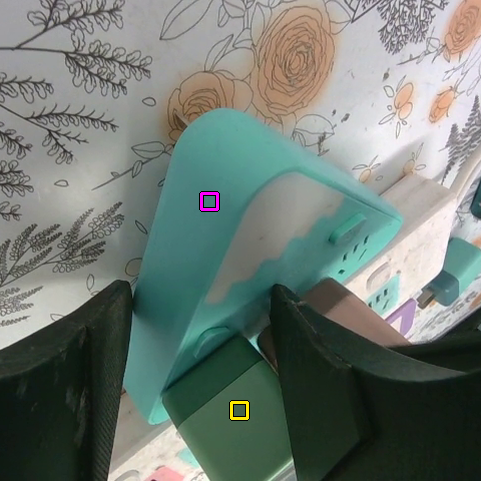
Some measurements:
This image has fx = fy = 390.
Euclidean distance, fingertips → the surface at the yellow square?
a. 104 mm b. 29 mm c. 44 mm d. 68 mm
c.
